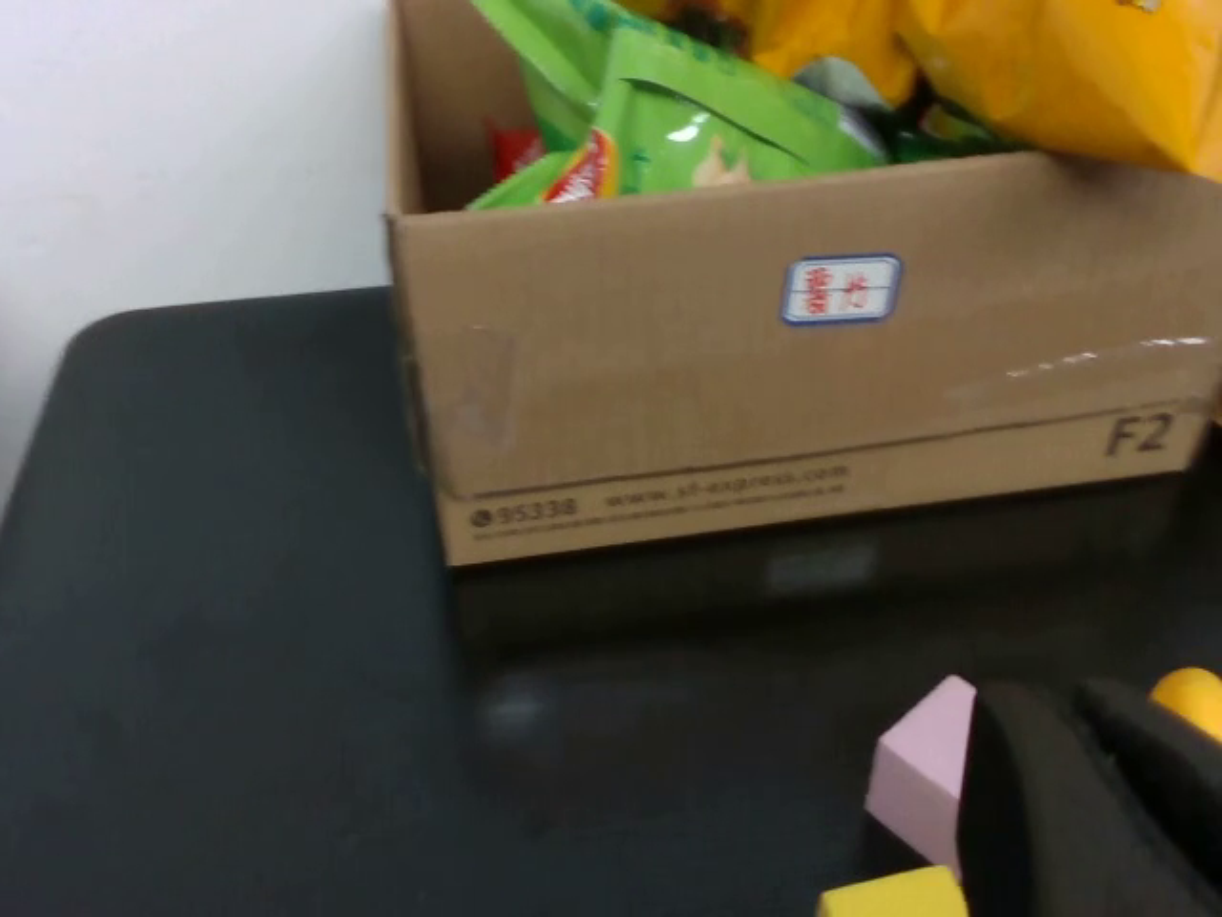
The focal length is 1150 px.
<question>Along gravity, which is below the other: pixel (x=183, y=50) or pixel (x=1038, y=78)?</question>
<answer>pixel (x=183, y=50)</answer>
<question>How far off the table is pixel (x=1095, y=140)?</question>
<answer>17 centimeters</answer>
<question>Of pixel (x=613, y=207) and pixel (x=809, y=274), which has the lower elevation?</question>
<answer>pixel (x=809, y=274)</answer>
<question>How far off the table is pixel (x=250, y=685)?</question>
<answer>0 centimeters</answer>
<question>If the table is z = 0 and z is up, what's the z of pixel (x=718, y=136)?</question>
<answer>16 centimeters</answer>
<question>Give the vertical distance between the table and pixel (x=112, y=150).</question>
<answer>9 centimeters</answer>
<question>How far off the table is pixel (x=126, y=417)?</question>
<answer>0 centimeters</answer>
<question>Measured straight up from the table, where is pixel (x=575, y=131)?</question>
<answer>15 centimeters</answer>
